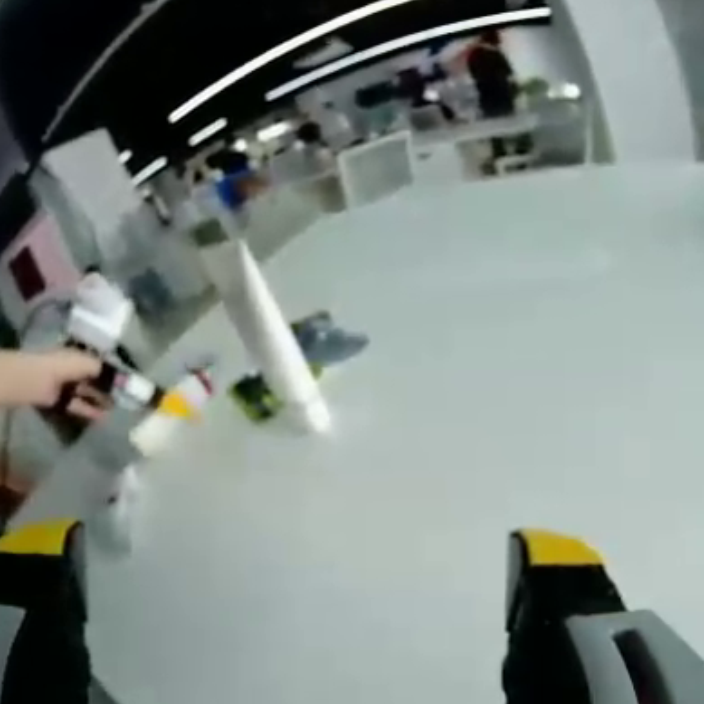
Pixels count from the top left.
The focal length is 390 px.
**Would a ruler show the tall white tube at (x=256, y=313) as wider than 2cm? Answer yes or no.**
Yes.

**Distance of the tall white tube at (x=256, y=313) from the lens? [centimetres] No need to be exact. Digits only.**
29

